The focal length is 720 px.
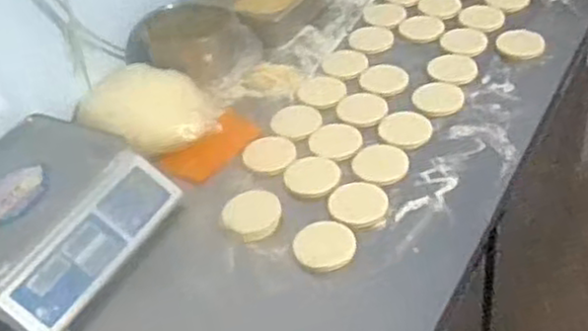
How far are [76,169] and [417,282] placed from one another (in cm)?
58.3

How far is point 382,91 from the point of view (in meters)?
1.40

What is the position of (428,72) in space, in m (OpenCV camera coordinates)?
(0.271, -0.187, 1.437)

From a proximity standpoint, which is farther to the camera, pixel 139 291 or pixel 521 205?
pixel 521 205

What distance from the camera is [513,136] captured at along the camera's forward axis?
1.27 meters

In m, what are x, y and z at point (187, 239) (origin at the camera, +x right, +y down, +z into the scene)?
(-0.171, 0.120, 1.174)

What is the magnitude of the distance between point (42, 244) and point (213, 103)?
474 mm

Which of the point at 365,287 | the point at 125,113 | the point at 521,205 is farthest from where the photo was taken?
the point at 521,205

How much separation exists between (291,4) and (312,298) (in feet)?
2.56

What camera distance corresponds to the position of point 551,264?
2.13 meters

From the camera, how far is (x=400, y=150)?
1.28m

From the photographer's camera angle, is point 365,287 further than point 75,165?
No

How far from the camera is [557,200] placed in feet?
7.00

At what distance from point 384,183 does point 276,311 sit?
1.010ft

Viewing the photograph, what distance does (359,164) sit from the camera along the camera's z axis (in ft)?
4.16

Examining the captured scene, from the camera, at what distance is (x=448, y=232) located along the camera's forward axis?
1118mm

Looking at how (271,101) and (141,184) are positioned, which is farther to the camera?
(271,101)

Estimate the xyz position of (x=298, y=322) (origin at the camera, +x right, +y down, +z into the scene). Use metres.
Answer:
(0.007, 0.226, 1.037)

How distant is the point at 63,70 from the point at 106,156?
259 millimetres

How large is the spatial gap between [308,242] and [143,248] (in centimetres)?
26.4

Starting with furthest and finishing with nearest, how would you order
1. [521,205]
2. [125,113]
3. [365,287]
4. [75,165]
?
[521,205] > [125,113] > [75,165] > [365,287]

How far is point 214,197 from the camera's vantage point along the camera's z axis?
1239 mm

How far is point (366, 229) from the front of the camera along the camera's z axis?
114.7 cm
